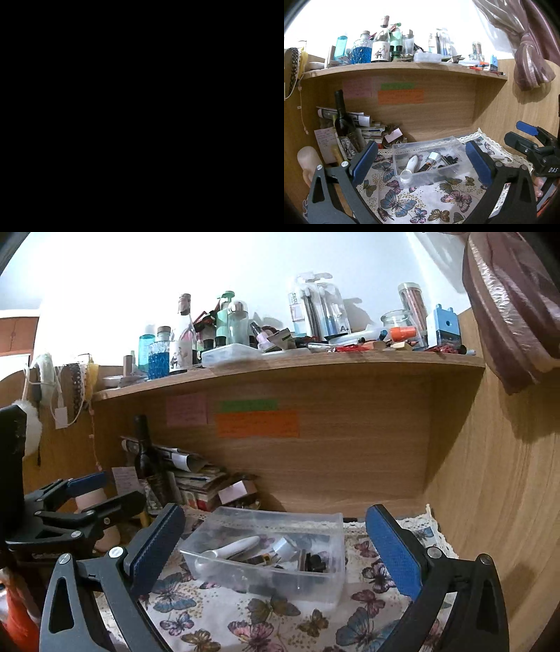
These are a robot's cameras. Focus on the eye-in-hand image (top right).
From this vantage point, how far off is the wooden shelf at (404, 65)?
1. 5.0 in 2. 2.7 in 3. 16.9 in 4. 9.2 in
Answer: 4
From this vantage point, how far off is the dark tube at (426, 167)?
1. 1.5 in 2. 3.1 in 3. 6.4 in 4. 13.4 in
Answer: 4
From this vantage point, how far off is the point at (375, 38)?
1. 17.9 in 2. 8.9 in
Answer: 2
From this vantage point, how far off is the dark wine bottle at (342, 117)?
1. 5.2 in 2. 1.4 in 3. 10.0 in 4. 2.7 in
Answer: 3
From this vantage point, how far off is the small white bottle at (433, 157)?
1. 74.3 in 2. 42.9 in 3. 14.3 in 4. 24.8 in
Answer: 3
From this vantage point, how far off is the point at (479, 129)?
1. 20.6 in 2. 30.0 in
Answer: 1
